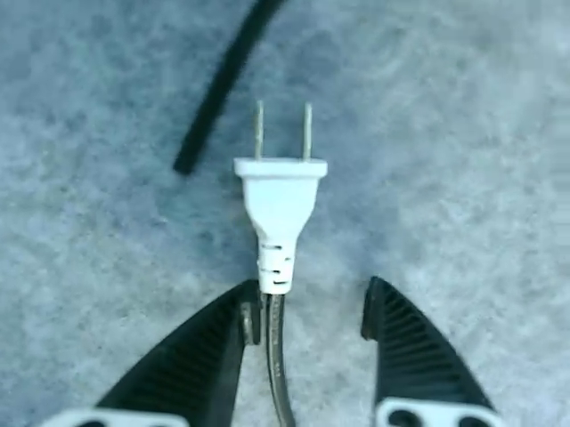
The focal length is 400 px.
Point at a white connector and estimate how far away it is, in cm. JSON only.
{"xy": [280, 186], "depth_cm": 10.0}
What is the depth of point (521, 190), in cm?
12.1
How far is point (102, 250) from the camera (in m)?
0.119
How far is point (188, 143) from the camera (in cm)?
11.0
